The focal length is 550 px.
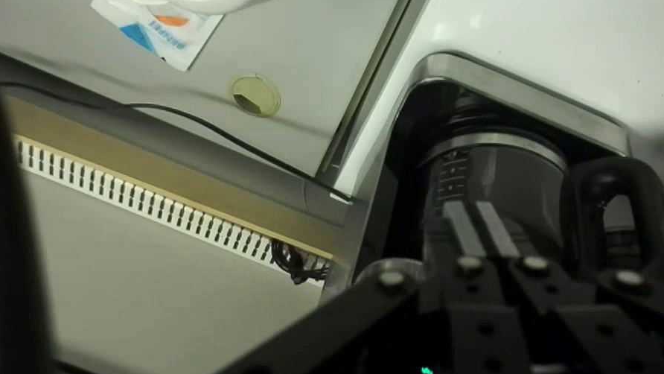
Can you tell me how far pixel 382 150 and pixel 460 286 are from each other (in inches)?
14.04

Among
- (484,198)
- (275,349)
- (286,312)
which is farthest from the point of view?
(286,312)

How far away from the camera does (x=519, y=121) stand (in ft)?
1.38

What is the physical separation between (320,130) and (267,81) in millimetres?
93

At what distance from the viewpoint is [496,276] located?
12.6 cm

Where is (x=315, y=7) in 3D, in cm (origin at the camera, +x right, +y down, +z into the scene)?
(-1.8, -20.5, 62.7)

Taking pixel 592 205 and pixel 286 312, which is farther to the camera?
pixel 286 312

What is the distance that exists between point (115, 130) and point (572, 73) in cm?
54.5

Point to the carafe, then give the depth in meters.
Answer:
(510,174), 0.383 meters

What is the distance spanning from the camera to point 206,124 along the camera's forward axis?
0.67 m

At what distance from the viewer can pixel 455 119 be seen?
1.437 ft

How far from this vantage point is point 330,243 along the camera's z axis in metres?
0.68

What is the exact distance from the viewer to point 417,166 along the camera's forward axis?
44.5cm

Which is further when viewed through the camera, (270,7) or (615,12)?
(270,7)

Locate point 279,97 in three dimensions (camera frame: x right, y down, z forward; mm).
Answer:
(-66, -115, 701)

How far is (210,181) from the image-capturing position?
688 mm

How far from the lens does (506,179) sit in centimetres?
38.0

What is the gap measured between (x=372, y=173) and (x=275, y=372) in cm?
40.1
